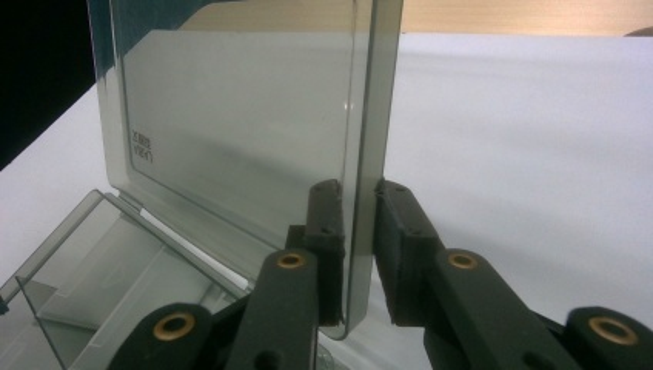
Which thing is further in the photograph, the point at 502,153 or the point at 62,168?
the point at 62,168

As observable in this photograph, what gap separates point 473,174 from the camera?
169mm

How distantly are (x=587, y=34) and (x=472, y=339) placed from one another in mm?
255

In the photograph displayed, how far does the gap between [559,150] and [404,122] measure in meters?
0.082

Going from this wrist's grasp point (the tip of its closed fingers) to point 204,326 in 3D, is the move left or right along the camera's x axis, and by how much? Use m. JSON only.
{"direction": "left", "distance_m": 0.030}

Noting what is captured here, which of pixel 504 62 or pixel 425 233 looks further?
pixel 504 62

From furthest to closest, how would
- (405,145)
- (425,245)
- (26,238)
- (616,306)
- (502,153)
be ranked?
(26,238) > (405,145) > (502,153) > (616,306) > (425,245)

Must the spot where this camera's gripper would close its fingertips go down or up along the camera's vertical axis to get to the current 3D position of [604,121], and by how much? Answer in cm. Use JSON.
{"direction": "up", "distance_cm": 3.7}

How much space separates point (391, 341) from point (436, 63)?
17.6 cm

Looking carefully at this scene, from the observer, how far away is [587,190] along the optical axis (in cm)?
14.5

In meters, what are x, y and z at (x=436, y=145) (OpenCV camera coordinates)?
(0.062, -0.022, 0.188)

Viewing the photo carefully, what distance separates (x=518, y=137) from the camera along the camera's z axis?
0.172 m

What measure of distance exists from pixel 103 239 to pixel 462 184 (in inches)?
7.65

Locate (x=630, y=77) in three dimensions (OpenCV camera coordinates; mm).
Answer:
(153, -54, 167)

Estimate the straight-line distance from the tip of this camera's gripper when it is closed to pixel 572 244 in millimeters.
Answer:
97

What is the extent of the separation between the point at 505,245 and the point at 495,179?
35 mm

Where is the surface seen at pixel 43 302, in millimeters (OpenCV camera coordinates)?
(-152, 64, 180)

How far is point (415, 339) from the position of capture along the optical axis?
138 millimetres

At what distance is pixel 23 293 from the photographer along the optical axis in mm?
183

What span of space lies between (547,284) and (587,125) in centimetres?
8.5

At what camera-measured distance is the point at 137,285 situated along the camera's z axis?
0.503 feet

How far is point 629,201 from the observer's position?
0.137 m

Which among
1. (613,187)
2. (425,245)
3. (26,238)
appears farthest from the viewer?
(26,238)

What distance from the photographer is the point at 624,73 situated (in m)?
0.170

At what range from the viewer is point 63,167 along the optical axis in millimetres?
339

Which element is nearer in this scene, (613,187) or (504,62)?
(613,187)

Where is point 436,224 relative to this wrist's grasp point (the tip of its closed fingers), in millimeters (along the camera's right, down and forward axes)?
(45, 13, 50)
